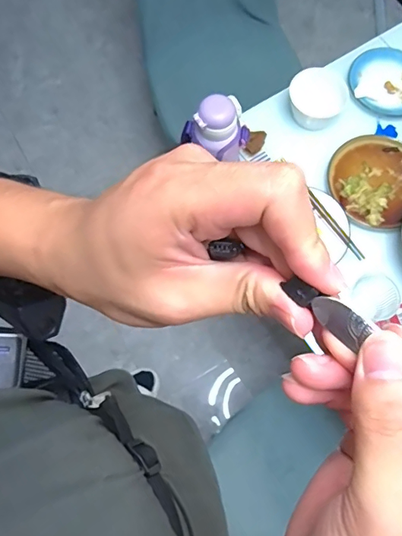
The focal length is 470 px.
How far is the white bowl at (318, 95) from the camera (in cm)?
94.1
